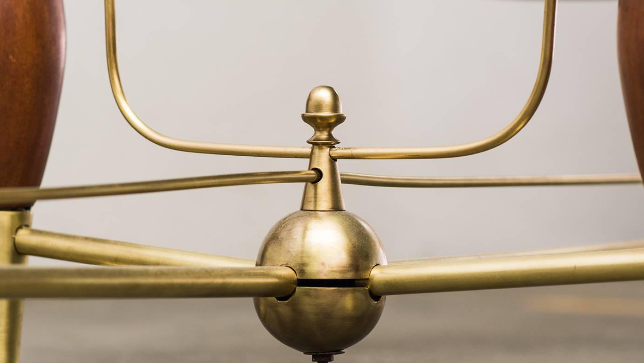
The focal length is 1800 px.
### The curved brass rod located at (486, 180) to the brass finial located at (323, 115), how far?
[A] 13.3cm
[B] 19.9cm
A

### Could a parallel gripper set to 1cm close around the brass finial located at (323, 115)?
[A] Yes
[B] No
B

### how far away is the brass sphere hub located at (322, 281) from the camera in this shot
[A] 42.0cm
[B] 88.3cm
B

